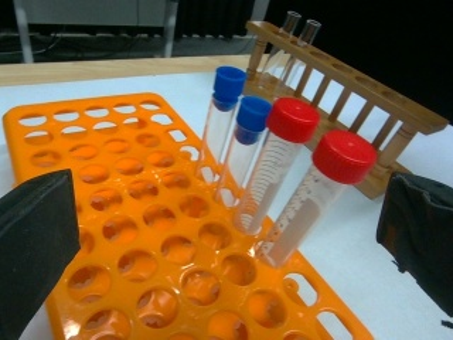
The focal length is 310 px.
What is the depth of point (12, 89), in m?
0.32
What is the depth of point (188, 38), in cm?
242.8
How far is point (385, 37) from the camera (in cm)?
97.5
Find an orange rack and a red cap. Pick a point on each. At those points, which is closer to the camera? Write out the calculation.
Orange rack: at (166, 279), depth: about 14.3 cm
Red cap: at (344, 155), depth: about 11.0 cm
Compare the depths: 11.0 < 14.3
Closer: red cap
